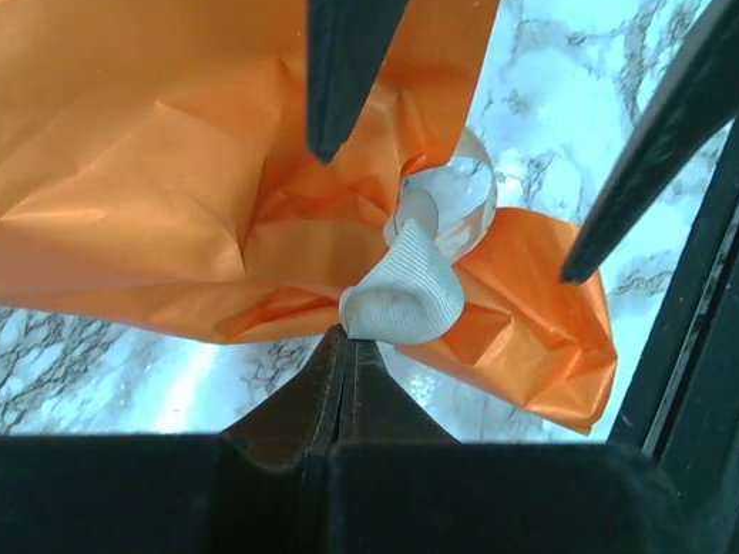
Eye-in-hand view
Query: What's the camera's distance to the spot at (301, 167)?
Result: 244mm
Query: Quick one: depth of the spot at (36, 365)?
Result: 293mm
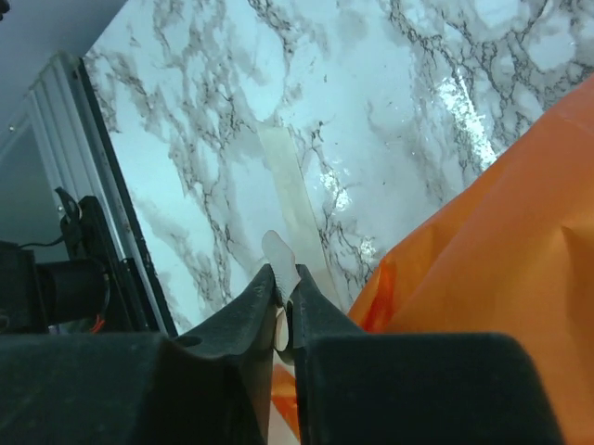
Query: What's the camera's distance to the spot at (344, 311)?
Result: 265mm
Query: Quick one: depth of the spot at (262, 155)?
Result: 299mm
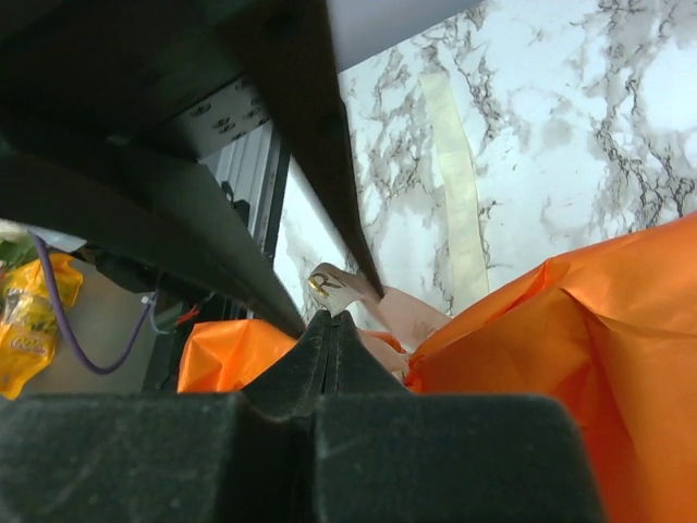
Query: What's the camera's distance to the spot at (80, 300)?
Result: 626mm
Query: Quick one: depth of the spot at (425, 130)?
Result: 397mm
